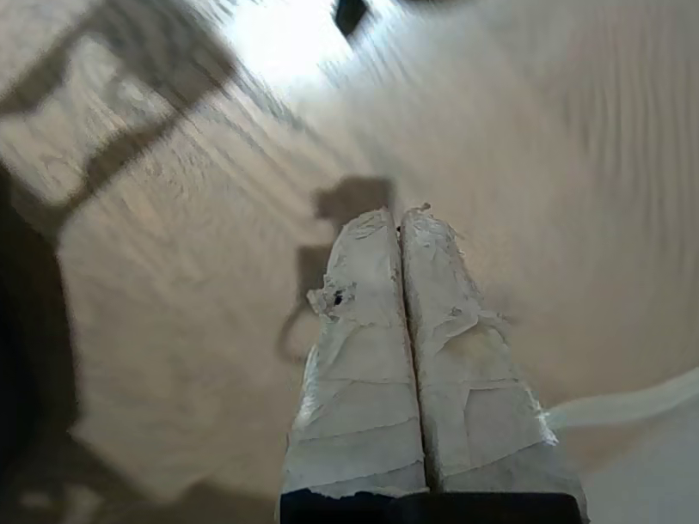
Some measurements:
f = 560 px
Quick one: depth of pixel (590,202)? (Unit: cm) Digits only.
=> 52.7
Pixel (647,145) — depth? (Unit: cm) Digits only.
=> 51.2
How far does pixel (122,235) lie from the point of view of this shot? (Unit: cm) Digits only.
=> 52.7
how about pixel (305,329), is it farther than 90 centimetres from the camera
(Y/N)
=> N
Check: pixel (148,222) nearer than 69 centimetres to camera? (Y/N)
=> Y
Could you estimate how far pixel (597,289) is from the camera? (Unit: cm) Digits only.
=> 55.5
